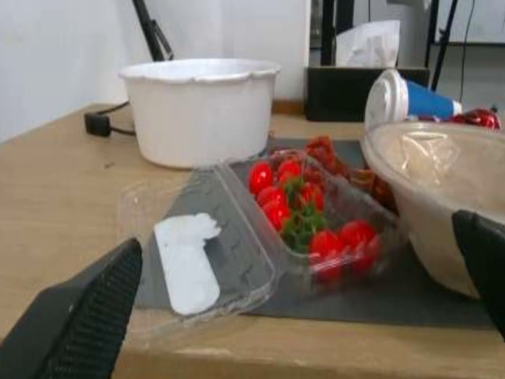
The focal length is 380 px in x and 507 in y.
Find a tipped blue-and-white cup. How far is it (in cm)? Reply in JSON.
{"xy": [406, 99], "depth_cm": 51.4}
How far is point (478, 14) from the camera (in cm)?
244.2
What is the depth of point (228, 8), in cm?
80.0
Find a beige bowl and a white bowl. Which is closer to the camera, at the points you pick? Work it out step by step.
Beige bowl: at (487, 190), depth ≈ 32.3 cm
White bowl: at (199, 109), depth ≈ 45.9 cm
Compare the depths: 32.3 < 45.9
Closer: beige bowl
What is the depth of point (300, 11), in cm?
74.6
